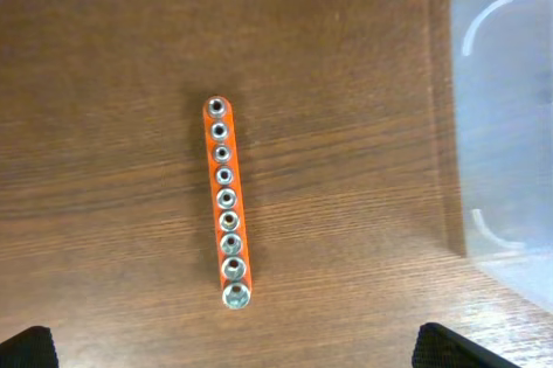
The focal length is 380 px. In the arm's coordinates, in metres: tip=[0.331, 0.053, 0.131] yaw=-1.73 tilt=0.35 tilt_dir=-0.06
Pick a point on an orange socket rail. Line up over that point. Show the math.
Orange socket rail: pixel (232, 245)
Spot straight below the gripper: (242, 247)
Error right in the picture ~ -0.006 m
Error up in the picture ~ 0.000 m
Picture right, in the arm's axes = (cos(yaw), sin(yaw)) = (cos(-1.73), sin(-1.73)) = (-0.159, -0.987)
Picture up, in the arm's axes = (-sin(yaw), cos(yaw)) = (0.987, -0.159)
Move = error right * picture right + error up * picture up = -0.006 * (-0.159, -0.987) + 0.000 * (0.987, -0.159) = (0.001, 0.006) m
New position = tip + move = (0.331, 0.053) + (0.001, 0.006) = (0.332, 0.059) m
Length of the move = sqrt(0.001**2 + 0.006**2) = 0.006 m
Lined up before moving (within 0.02 m)? 0.006 < 0.02, so yes
